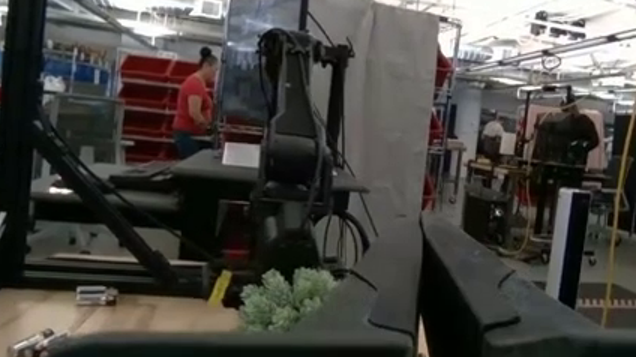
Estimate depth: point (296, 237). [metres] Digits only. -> 0.509
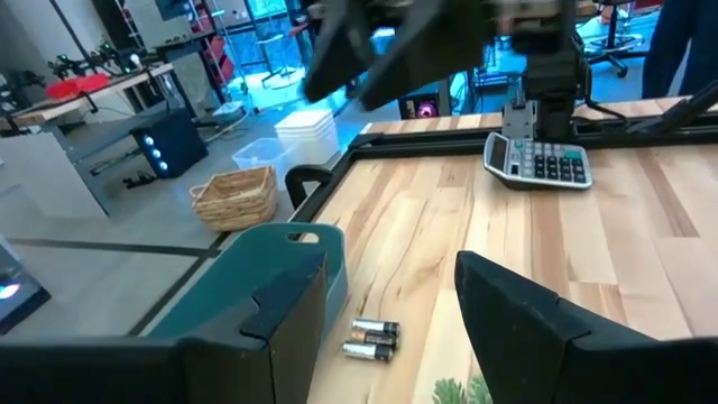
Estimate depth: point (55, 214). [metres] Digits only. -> 3.238
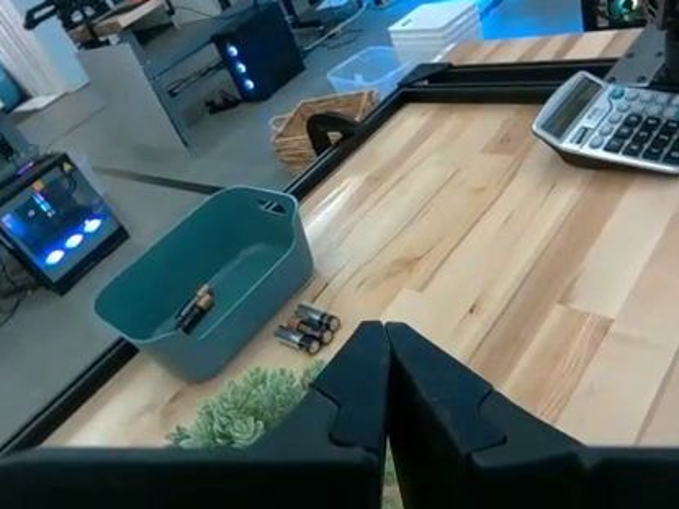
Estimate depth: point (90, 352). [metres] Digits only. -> 2.166
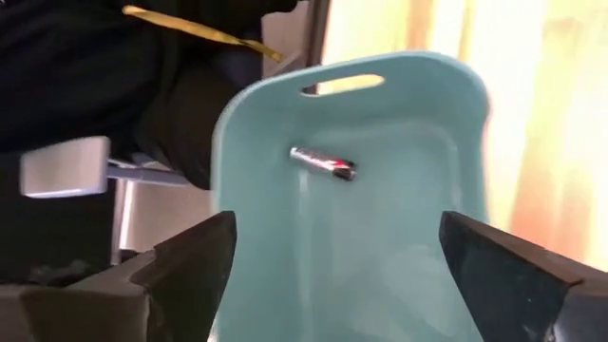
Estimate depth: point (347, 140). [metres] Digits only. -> 0.238
